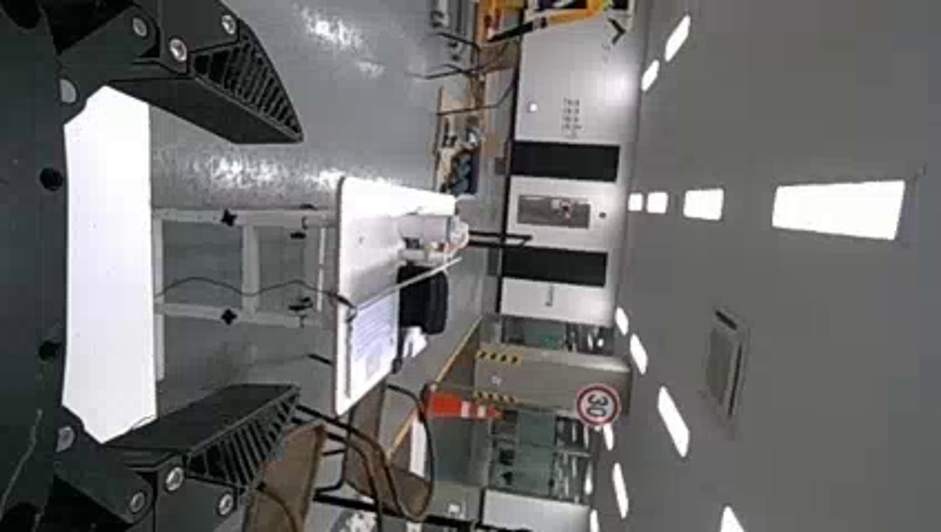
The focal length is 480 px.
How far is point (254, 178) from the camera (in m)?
1.971
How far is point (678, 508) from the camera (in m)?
4.757
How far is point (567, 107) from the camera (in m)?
9.214
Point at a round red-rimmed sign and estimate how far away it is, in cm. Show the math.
Pixel: (600, 400)
Opposite edges: (578, 405), (620, 405)
Size in the image = 620 - 578 = 42 px
Real size ≈ 44.2 cm
Distance = focal length · real size / size in the image = 480 · 44.2 / 42 = 505.1 cm
